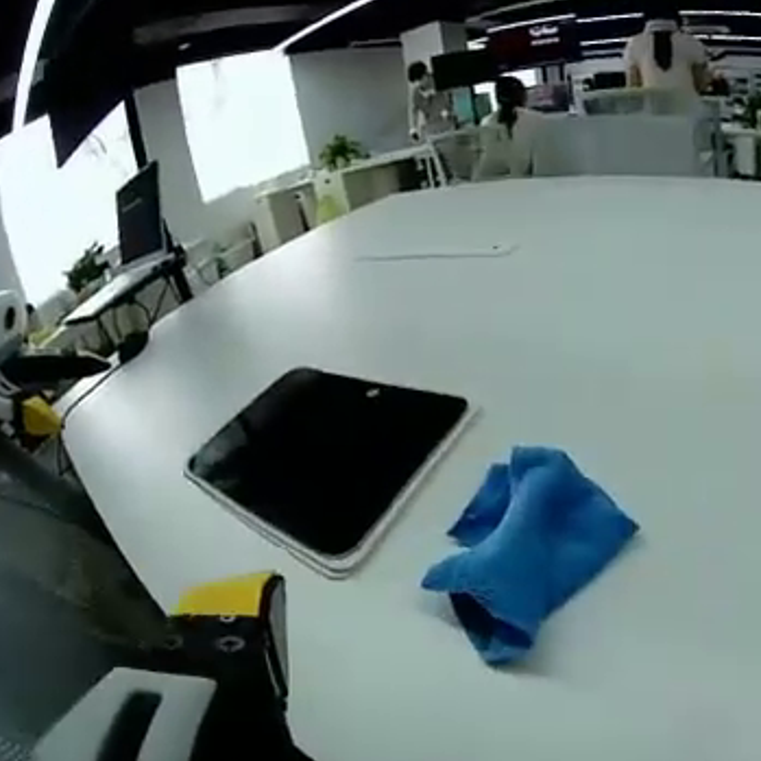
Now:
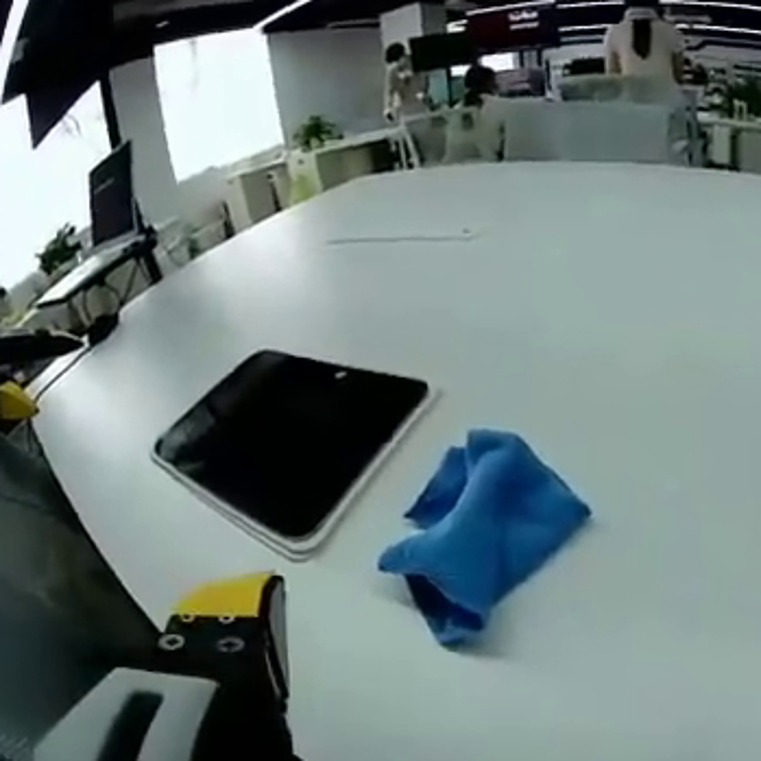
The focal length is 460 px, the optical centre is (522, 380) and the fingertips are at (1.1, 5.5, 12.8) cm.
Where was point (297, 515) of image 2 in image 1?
[336, 533]
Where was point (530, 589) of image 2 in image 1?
[579, 607]
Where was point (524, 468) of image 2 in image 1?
[570, 484]
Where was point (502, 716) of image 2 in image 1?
[548, 735]
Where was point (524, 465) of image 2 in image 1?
[570, 481]
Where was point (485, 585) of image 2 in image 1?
[533, 603]
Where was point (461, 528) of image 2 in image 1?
[507, 546]
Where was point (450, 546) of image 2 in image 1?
[496, 563]
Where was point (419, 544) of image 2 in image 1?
[465, 561]
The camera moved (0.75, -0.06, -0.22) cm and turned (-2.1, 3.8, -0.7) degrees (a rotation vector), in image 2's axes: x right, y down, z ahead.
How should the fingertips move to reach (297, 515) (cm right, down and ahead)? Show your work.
Same point in image 1: (336, 533)
Lens distortion: too large to triangulate
Depth by eye ~ 24.8 cm
Right of the camera ~ -13.8 cm
Down from the camera ~ 8.3 cm
From the fingertips = (right, down, depth) - fingertips = (-13.8, 8.3, 24.8) - (1.1, 5.5, 12.8) = (-14.9, 2.8, 12.0) cm
Between the fingers? no
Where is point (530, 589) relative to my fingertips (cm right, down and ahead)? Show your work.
Same point in image 1: (579, 607)
Lens distortion: too large to triangulate
Depth by eye ~ 21.0 cm
Right of the camera ~ 0.4 cm
Down from the camera ~ 10.3 cm
From the fingertips = (right, down, depth) - fingertips = (0.4, 10.3, 21.0) - (1.1, 5.5, 12.8) = (-0.7, 4.8, 8.2) cm
Between the fingers? no
